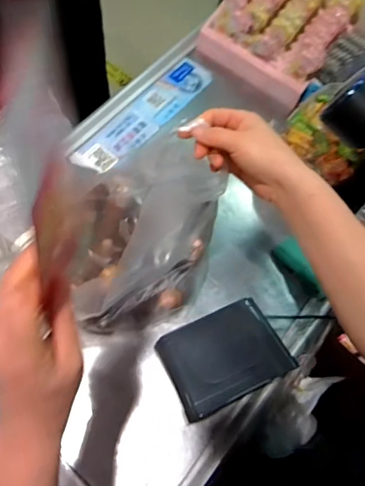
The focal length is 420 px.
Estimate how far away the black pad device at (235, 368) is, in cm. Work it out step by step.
Edges: (172, 383), (275, 331)
True span ≈ 13.4 cm
Span in the image = √((275 - 172)² + (383 - 331)²) = 115 px
Distance from the camera = focal length · true span / span in the image = 420 · 13.4 / 115 = 48.9 cm
